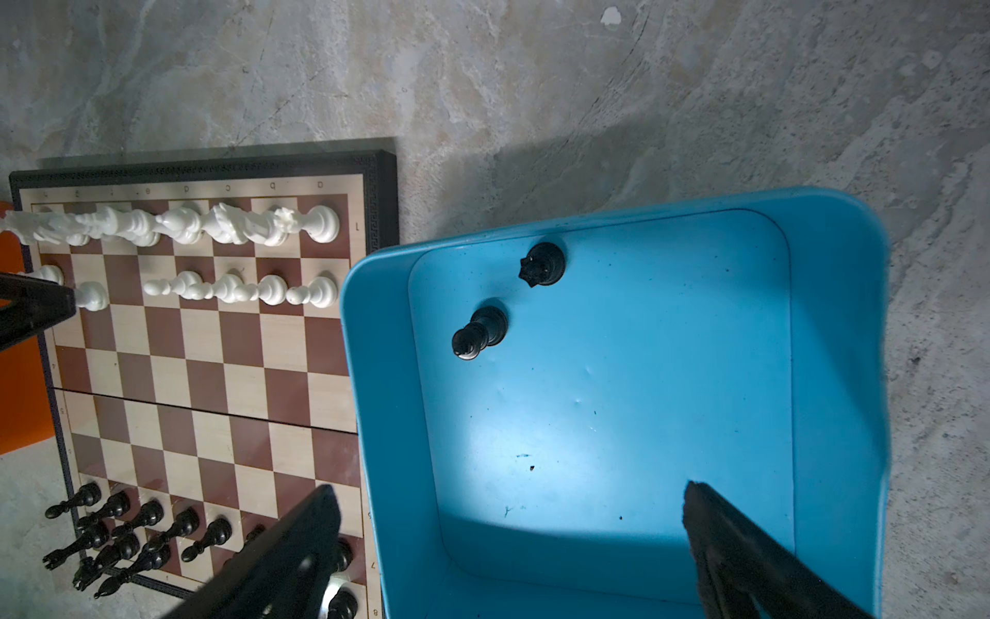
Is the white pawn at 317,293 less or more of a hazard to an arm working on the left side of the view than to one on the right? more
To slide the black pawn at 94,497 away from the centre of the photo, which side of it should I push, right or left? right
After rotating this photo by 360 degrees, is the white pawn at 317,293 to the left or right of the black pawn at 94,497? right
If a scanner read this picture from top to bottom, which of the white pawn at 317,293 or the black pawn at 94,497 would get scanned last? the black pawn
